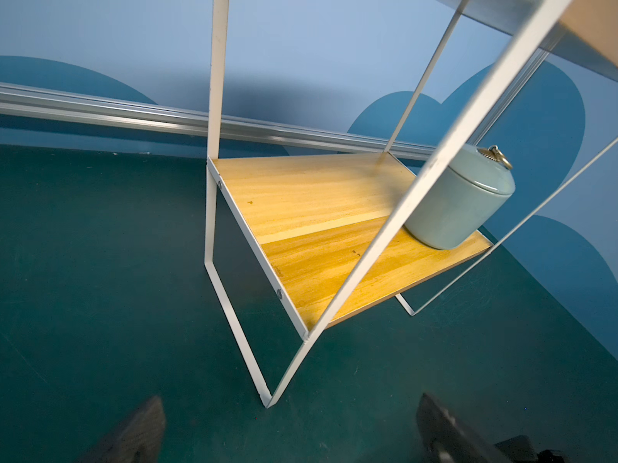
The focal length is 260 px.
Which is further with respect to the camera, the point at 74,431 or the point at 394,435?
the point at 394,435

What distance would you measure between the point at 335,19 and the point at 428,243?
1.419 feet

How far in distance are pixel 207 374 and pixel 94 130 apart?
0.423 metres

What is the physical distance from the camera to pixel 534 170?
705mm

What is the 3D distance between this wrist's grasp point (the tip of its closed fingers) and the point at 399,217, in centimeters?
7.9

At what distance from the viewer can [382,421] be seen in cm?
30.4

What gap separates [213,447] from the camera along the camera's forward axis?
0.758 feet

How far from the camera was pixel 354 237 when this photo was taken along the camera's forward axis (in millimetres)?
252

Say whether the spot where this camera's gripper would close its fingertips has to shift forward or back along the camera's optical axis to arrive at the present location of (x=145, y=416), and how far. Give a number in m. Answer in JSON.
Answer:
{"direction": "back", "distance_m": 0.020}

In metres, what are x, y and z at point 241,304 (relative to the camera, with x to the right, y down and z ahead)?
(-0.091, 0.093, 0.337)

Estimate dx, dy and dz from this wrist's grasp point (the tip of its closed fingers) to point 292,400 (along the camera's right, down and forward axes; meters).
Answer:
(-0.012, 0.124, 0.192)

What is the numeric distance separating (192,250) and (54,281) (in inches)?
6.14

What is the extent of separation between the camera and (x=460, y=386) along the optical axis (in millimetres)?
374

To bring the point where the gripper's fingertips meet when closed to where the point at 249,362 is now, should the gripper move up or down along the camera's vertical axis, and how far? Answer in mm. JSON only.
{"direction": "down", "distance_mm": 88}

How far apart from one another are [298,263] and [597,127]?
777 millimetres

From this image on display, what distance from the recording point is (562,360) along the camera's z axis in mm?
488

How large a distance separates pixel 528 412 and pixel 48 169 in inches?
31.26

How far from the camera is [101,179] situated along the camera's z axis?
0.393m

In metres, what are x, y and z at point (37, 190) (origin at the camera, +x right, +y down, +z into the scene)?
(-0.385, -0.056, 0.343)

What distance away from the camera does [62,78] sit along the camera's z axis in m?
0.388

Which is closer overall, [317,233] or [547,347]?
[317,233]

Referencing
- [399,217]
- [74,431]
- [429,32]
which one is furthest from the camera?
[429,32]

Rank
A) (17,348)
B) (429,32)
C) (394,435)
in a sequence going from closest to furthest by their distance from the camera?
(17,348)
(394,435)
(429,32)

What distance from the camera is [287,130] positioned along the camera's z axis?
20.65 inches

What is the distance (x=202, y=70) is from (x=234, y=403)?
0.488m

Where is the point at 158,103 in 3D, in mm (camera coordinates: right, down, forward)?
(-272, -214, 461)

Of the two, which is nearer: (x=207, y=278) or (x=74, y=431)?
(x=74, y=431)
